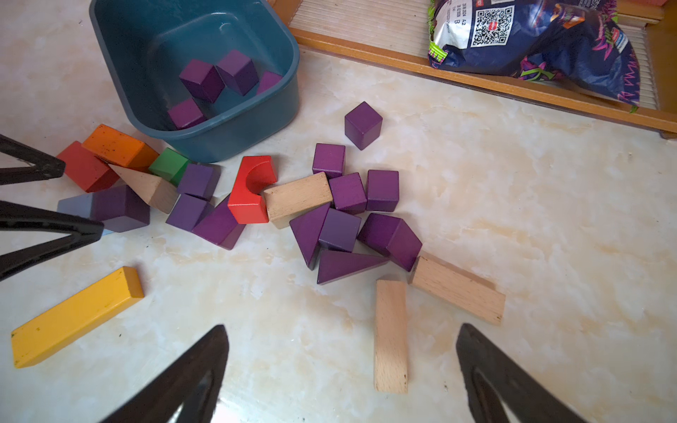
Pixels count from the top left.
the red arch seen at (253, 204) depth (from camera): 8 inches
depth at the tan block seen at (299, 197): 9 inches
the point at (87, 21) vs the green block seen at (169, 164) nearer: the green block seen at (169, 164)
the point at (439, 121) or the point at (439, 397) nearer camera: the point at (439, 397)
